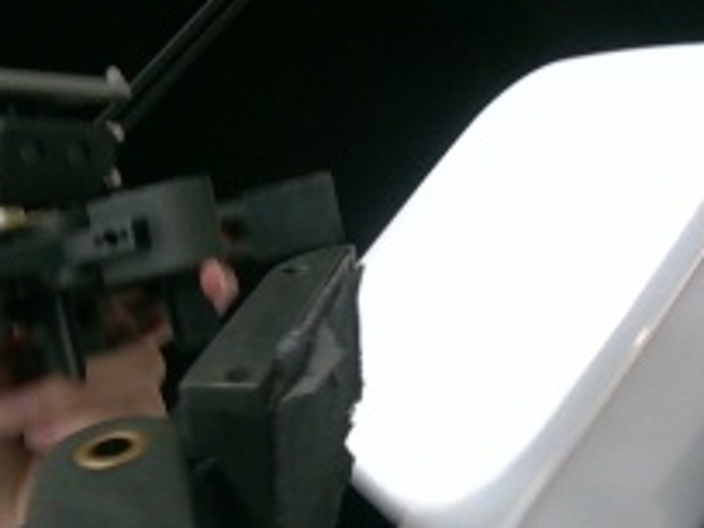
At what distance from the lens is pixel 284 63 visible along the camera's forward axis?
1.24 meters

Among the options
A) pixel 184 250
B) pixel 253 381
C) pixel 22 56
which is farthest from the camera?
pixel 22 56

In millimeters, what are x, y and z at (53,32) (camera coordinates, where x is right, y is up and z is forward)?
(-404, 321, 1136)

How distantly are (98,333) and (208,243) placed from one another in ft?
0.28

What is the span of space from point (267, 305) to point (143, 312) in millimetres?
220

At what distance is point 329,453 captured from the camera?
8.7cm

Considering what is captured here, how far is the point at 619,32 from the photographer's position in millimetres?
1433

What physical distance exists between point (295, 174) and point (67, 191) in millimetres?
963

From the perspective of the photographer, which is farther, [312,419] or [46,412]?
[46,412]

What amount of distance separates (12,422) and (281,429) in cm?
25.6

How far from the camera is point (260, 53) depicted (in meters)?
1.22

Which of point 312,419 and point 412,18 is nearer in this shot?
point 312,419

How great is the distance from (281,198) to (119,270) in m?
0.07

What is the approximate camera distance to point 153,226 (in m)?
0.23

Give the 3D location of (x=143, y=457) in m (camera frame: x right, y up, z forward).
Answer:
(-0.018, -0.017, 0.070)

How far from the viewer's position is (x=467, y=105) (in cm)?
136.5

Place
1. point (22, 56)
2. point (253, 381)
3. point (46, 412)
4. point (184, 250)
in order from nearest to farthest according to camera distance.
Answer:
point (253, 381), point (184, 250), point (46, 412), point (22, 56)

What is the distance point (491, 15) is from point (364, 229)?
46.8 centimetres

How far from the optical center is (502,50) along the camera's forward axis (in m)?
1.38

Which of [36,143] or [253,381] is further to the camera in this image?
[36,143]

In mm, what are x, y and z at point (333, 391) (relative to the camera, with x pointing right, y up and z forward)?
(-2, -14, 87)

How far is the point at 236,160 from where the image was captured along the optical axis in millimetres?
1231

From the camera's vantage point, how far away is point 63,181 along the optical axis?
0.31 meters
